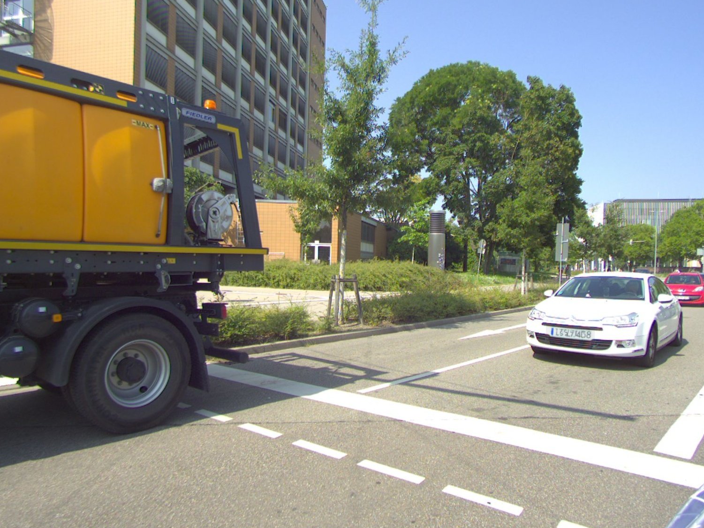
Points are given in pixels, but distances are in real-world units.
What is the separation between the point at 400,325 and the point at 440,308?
2.53m

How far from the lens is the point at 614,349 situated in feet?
23.2

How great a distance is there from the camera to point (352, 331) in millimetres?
10010

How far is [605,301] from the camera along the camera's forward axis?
769cm

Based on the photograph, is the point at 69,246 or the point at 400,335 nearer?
the point at 69,246

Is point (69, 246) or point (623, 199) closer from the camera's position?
point (69, 246)

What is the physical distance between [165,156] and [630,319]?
286 inches

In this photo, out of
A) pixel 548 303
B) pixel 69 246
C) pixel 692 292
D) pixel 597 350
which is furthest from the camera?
pixel 692 292

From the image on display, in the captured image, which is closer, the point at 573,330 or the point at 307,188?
the point at 573,330

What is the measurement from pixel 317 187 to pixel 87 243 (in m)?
7.33

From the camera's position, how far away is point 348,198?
35.9 ft

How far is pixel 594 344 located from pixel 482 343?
7.90 ft

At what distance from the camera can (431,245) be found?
2644 cm

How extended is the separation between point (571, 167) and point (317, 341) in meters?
35.9

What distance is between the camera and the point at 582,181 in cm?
3881

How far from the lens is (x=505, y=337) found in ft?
33.5

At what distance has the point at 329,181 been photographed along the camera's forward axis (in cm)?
999

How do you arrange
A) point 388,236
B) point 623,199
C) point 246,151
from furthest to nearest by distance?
point 388,236 → point 623,199 → point 246,151

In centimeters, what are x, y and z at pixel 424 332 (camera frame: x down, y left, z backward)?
(151, -165, -1074)

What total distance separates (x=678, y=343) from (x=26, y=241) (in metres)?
11.0

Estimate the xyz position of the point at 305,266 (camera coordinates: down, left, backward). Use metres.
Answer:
(0.13, 2.37, -23.68)

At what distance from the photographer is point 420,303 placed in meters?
12.4

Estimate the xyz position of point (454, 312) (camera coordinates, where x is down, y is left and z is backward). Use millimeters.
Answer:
(1361, -2974, -13726)
